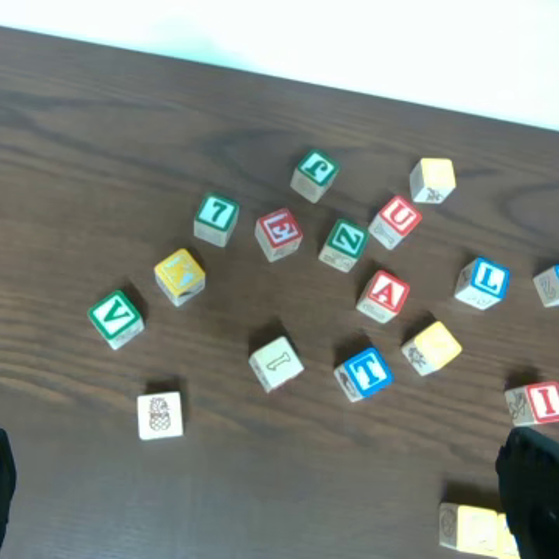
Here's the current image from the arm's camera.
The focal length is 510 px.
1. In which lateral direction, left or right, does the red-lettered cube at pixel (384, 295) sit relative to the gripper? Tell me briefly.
Right!
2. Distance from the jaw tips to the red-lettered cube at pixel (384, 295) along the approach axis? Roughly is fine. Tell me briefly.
Approx. 0.30m.
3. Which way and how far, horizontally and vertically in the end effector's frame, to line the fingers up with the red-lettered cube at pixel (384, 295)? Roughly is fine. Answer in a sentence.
It's 0.11m to the right and 0.12m down.
